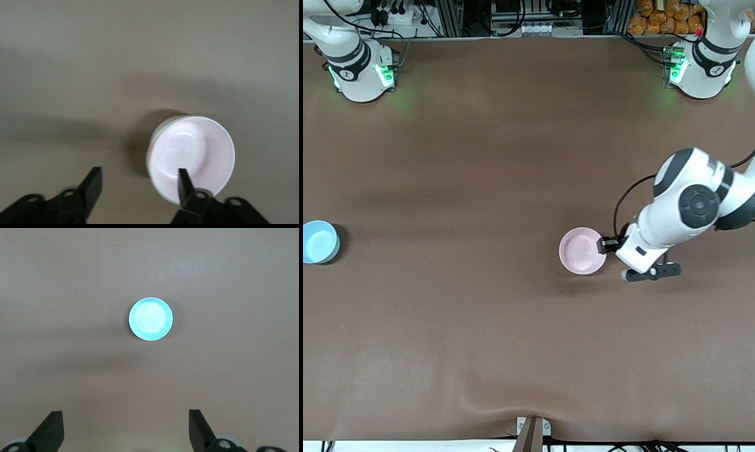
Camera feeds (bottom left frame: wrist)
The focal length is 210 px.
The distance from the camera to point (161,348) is 64.4 cm.
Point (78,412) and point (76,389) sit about 8.4 cm from each other.
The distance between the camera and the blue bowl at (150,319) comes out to 61.6 cm.
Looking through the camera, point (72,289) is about 59.5 cm away.
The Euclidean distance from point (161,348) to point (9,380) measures 48.8 cm.
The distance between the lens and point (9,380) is 64.9 cm.
